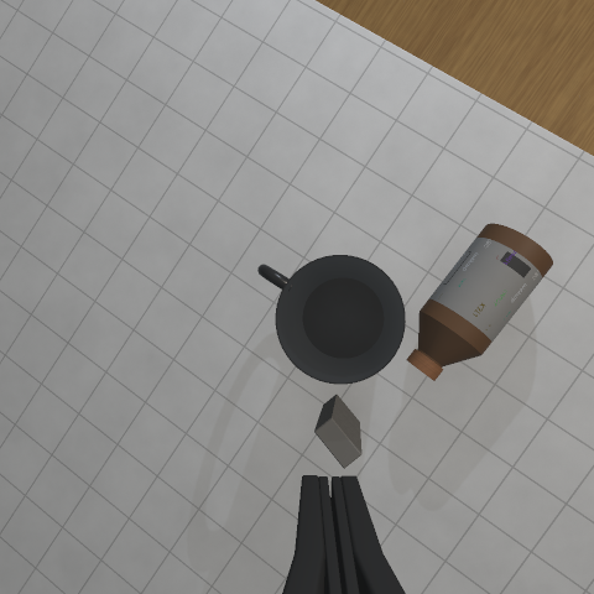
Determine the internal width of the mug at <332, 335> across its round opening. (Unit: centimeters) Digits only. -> 9.2
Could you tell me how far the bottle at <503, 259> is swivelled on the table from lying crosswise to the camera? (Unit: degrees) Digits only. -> 53
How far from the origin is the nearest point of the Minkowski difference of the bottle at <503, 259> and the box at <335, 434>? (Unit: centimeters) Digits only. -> 7.2
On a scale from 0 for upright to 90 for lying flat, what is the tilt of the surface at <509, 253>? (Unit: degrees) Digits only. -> 76
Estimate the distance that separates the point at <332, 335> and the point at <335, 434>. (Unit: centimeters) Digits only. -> 12.2
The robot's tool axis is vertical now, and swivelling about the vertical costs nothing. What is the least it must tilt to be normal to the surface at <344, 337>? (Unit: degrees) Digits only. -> 0
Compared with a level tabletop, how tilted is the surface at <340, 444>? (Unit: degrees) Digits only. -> 1
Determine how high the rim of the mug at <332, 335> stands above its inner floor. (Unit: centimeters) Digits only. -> 11.3
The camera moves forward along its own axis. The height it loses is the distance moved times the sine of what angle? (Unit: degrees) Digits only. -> 82
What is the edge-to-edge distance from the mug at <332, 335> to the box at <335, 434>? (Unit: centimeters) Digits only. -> 2.8
